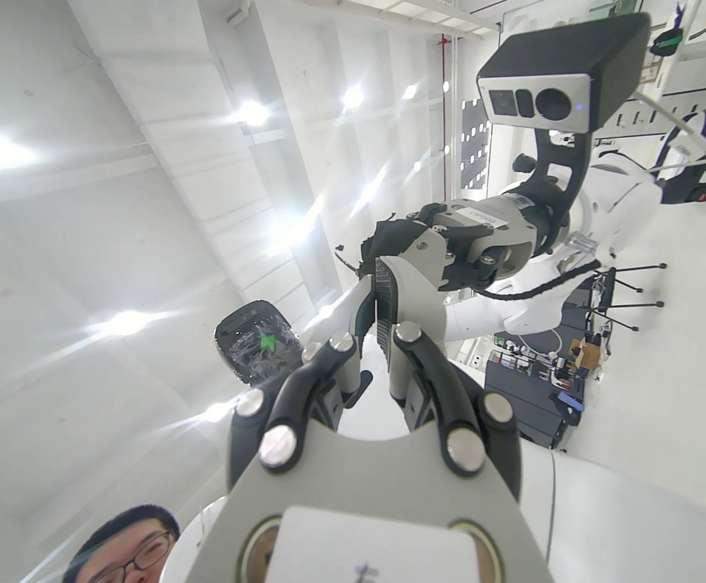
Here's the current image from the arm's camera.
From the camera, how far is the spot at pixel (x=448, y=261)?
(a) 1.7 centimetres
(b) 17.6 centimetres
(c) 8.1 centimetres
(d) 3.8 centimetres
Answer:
(b)
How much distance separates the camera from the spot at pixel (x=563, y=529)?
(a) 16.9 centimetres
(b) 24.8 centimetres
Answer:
(b)
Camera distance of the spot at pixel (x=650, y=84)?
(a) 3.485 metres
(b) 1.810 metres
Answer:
(b)
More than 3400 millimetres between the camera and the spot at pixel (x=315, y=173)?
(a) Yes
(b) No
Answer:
(a)
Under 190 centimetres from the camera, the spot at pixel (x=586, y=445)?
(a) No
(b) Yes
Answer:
(a)
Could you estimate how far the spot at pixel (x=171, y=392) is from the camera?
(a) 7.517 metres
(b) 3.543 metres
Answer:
(b)
